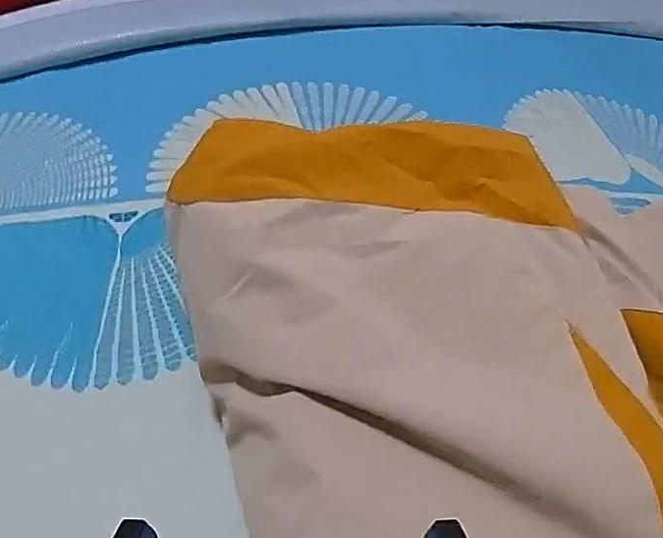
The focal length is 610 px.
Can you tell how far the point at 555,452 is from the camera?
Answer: It's 214 millimeters away.
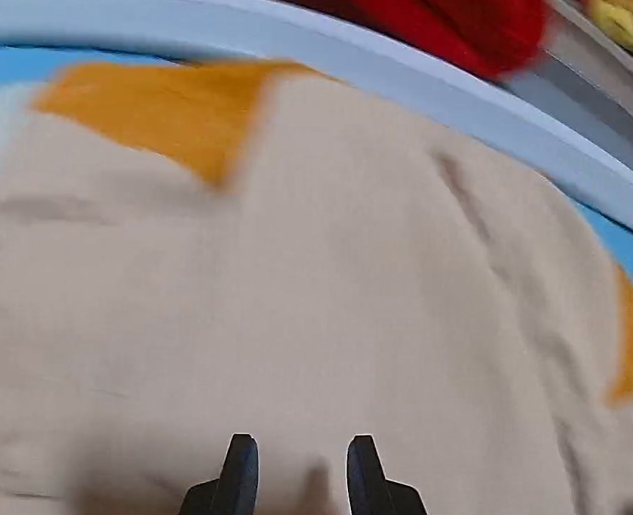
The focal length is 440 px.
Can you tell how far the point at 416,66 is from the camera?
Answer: It's 481 millimeters away.
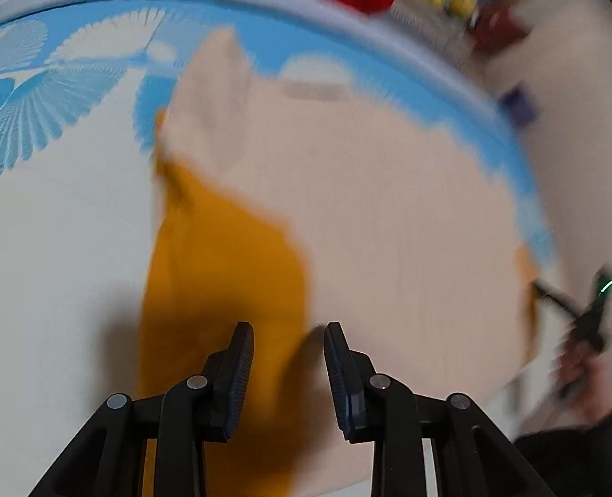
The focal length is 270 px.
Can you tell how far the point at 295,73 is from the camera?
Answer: It's 313 millimeters away.
